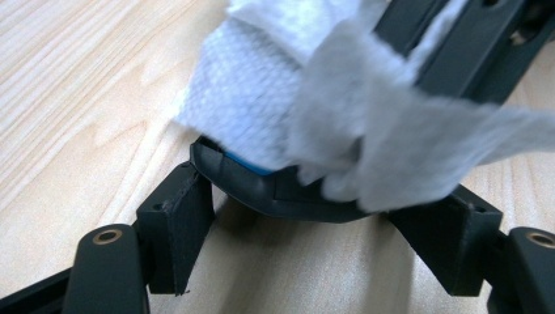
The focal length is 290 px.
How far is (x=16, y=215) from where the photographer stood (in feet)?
0.359

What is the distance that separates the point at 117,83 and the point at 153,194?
0.320 ft

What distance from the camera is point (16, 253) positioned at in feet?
0.337

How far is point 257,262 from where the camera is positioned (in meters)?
0.099

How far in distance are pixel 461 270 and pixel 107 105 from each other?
0.149 meters

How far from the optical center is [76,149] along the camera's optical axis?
123 millimetres

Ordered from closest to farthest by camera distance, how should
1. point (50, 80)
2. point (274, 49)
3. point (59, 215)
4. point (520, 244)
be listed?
1. point (520, 244)
2. point (274, 49)
3. point (59, 215)
4. point (50, 80)

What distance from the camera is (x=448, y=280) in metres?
0.068

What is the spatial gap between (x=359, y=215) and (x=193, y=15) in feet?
0.495

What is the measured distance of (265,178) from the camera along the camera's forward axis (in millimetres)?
72

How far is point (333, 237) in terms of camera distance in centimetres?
10.2

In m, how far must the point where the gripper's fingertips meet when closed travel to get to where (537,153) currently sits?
0.097

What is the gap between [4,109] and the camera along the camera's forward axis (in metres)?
0.134

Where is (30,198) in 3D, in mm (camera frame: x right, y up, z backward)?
(-99, -16, -113)

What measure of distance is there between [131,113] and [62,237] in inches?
2.29

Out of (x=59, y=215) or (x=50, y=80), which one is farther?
(x=50, y=80)

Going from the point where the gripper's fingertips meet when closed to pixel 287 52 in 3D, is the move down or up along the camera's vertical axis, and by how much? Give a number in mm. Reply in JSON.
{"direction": "up", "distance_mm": 36}

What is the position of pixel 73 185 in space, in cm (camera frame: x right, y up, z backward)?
(-8.3, -1.1, -11.5)

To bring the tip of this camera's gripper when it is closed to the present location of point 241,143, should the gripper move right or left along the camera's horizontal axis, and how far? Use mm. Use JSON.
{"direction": "left", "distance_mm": 19}

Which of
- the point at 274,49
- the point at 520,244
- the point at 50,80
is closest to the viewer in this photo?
the point at 520,244

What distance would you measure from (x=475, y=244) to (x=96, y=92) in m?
0.160

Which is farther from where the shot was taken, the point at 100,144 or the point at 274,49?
the point at 100,144

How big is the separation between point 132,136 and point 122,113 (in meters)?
0.015

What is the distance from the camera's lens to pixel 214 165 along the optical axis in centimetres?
7.4

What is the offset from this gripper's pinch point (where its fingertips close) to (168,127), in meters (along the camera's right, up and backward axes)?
(-0.058, 0.021, -0.013)

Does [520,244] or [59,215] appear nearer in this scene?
[520,244]

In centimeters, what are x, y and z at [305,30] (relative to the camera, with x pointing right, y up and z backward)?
(0.7, 3.4, -7.5)
